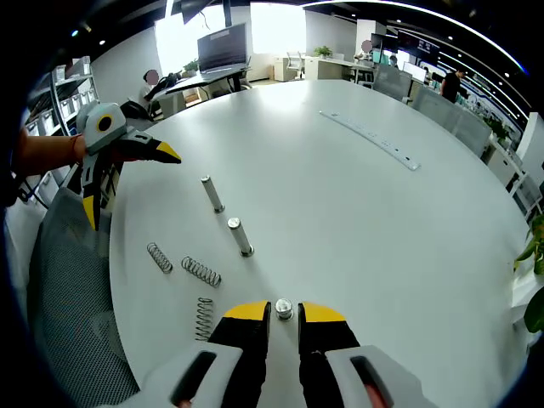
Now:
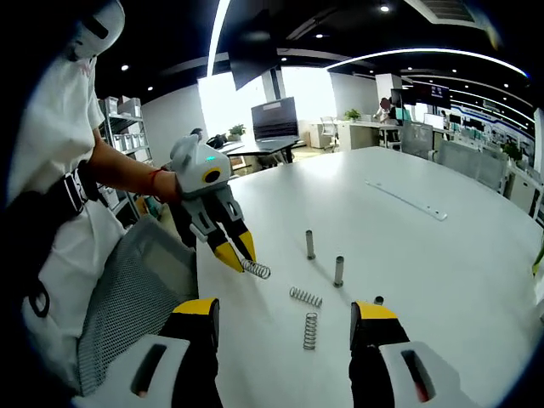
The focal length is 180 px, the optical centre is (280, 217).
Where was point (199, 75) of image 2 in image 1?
[156, 17]
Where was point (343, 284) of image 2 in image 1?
[253, 253]
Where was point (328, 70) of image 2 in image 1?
[304, 8]
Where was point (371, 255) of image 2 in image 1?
[304, 208]
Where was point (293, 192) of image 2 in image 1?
[225, 124]
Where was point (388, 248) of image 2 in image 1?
[333, 200]
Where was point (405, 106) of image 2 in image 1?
[385, 52]
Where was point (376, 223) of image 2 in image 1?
[320, 162]
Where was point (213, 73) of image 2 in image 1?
[172, 13]
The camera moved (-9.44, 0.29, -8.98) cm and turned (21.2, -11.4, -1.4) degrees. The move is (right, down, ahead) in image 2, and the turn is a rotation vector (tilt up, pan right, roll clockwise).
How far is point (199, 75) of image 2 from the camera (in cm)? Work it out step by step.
Same point in image 1: (156, 17)
Lens distortion: too large to triangulate
Depth ≈ 285.8 cm
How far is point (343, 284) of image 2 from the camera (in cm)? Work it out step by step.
Same point in image 1: (253, 253)
Lens distortion: too large to triangulate
Depth ≈ 26.4 cm
